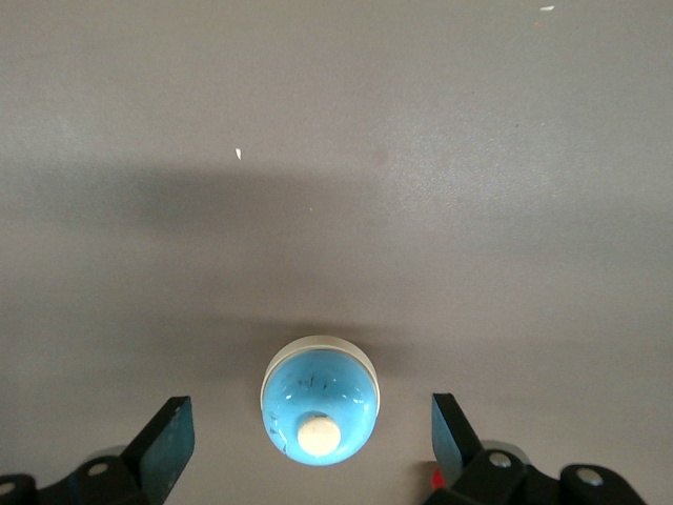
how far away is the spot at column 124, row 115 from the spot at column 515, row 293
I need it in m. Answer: 0.22 meters
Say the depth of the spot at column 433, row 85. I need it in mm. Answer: 202 millimeters
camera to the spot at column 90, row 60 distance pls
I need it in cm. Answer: 20 centimeters
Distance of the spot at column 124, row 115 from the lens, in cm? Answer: 20 centimeters
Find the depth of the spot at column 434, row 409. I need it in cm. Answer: 14 centimeters
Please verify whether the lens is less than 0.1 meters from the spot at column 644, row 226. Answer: No
